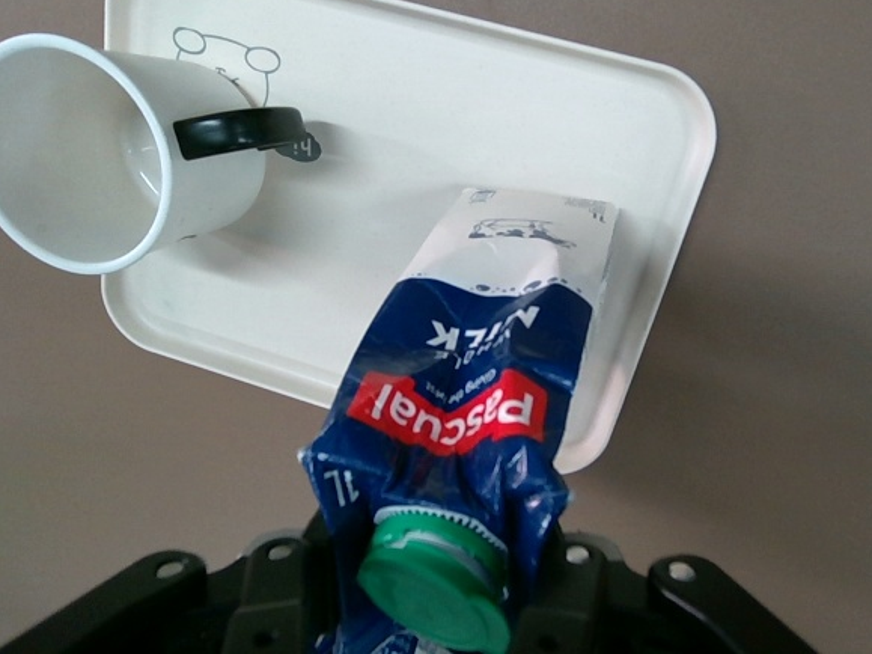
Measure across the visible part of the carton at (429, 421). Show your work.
Physical size ≈ 4.7 cm
Endpoints: (333, 405), (558, 444)
Size in the image = √((558 - 333)² + (444 - 405)²) = 228 px
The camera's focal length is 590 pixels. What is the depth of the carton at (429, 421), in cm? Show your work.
Distance from the camera = focal length · physical size / size in the image = 590 · 4.7 / 228 = 12.2 cm
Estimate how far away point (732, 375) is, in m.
0.305
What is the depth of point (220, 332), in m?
0.353
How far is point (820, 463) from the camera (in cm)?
31.0
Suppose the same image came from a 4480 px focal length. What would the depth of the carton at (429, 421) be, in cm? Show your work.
Distance from the camera = focal length · physical size / size in the image = 4480 · 4.7 / 228 = 92.4 cm
